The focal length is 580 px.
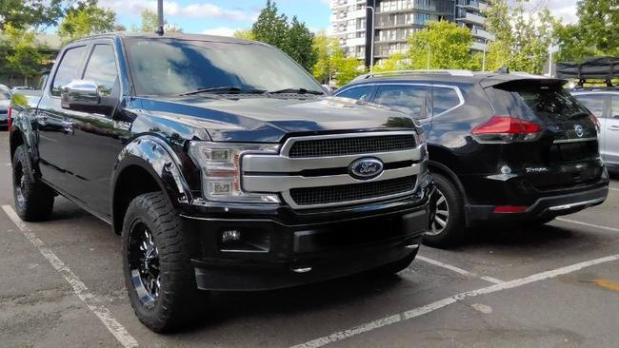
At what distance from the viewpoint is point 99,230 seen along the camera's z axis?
6.41 meters

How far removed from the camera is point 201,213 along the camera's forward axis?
3.30 meters

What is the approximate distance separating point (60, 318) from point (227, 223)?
1.58 meters

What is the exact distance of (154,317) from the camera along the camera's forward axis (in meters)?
3.65

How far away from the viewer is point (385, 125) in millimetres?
3809

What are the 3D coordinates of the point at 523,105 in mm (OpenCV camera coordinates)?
(2006, -648, 5484)

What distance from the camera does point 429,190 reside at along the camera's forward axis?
4.19m

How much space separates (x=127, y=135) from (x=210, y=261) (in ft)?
4.20

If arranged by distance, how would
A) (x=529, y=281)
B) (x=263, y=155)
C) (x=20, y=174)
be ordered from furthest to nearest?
1. (x=20, y=174)
2. (x=529, y=281)
3. (x=263, y=155)

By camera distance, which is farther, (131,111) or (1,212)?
(1,212)

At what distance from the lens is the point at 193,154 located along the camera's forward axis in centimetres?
337

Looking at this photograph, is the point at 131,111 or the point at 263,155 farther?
the point at 131,111

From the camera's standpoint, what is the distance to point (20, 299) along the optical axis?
4.29 m

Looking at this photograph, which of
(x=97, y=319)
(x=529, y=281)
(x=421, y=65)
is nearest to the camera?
(x=97, y=319)

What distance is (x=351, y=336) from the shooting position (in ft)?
12.2

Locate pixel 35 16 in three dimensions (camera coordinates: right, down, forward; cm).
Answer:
(-1597, -919, 3409)

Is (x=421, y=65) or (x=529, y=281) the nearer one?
(x=529, y=281)

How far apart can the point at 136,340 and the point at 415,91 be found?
13.1 feet

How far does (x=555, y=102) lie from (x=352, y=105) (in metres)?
2.60

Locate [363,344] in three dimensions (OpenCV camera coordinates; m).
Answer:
(0.33, 1.05, 3.59)

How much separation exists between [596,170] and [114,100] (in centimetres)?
461

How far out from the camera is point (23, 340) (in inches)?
142

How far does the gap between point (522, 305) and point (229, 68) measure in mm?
2908
